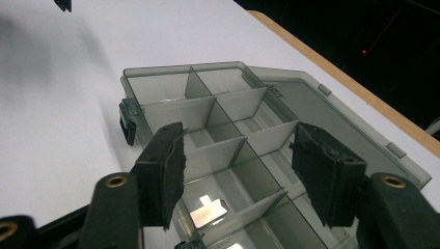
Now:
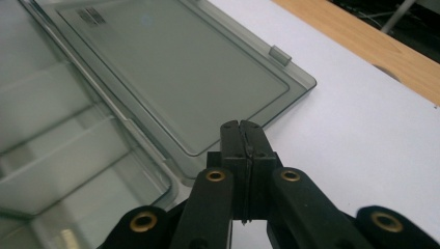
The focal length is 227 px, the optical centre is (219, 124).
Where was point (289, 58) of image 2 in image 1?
[405, 154]
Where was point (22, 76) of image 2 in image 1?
[235, 117]
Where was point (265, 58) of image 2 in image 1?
[382, 148]
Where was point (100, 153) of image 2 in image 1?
hidden
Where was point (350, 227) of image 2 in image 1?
on the gripper
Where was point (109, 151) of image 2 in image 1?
hidden
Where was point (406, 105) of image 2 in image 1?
out of view
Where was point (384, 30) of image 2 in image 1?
hidden
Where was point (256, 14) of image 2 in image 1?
[365, 114]
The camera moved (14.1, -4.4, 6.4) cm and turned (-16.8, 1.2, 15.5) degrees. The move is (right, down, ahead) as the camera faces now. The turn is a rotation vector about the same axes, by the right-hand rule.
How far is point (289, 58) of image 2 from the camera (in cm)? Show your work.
In image 1: (405, 154)
Lens distortion: small
With the camera's turn undone = (405, 154) rotated by (16.8, -1.2, -15.5) degrees = (396, 36)
Shift in x = 396 - 289 = 107 px
Pixels from centre = 396 - 219 = 177 px
Depth = (focal length * move right - pixels from centre * move ahead) / shift = (227 * 14.1 - 177 * 6.4) / 107 = (3200.7 - 1132.8) / 107 = 2067.9 / 107 = 19.3 cm
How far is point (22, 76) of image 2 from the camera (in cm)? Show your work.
In image 1: (235, 117)
Lens distortion: small
With the camera's turn undone = (235, 117) rotated by (16.8, -1.2, -15.5) degrees = (219, 45)
Shift in x = 219 - 22 = 197 px
Pixels from centre = 219 - 219 = 0 px
Depth = (focal length * move right - pixels from centre * move ahead) / shift = (227 * 14.1 - 0 * 6.4) / 197 = (3200.7 - 0) / 197 = 3200.7 / 197 = 16.2 cm
